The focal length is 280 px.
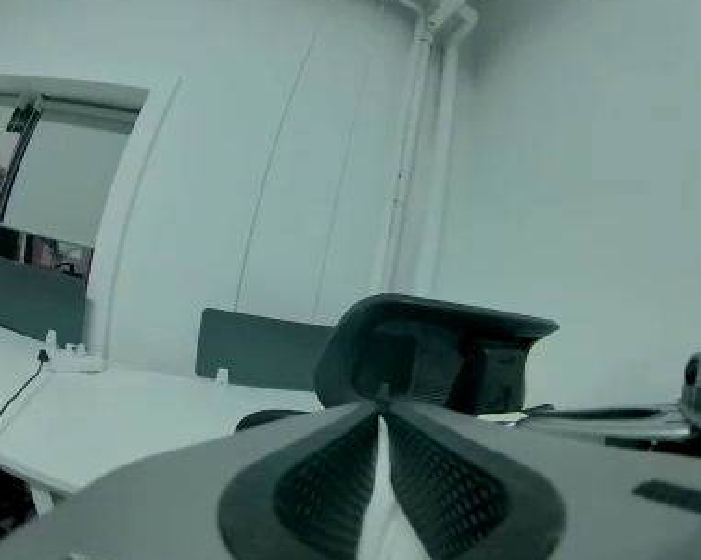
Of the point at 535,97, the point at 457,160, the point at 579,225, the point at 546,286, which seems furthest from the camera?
the point at 457,160

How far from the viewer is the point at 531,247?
0.939 m

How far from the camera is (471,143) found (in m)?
1.334

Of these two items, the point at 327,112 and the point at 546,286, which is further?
the point at 327,112

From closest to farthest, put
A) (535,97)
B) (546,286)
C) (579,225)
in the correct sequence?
(579,225)
(546,286)
(535,97)

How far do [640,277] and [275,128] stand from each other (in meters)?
1.374

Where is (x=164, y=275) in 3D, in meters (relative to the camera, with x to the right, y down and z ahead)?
(-0.680, -0.012, 0.939)

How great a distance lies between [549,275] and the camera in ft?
2.774

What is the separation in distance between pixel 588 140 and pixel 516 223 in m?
0.432

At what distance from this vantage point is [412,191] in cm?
122.2

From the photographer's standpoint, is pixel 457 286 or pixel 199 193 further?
pixel 457 286

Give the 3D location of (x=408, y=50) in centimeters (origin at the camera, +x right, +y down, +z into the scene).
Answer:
(28.9, -124.4, 122.3)

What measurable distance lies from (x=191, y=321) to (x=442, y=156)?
1279 mm

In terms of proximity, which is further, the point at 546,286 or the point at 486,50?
the point at 486,50

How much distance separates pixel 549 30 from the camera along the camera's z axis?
0.854 meters

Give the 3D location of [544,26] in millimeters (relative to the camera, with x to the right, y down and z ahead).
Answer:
(934, -1272, 885)

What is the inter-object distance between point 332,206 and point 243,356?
66.1cm

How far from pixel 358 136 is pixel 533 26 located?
45.16 inches

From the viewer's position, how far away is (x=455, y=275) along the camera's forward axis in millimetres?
1276

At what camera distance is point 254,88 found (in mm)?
1012

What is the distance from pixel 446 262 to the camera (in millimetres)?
1262

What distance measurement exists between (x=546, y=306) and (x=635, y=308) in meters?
0.309

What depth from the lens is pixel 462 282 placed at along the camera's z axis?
1.282 meters
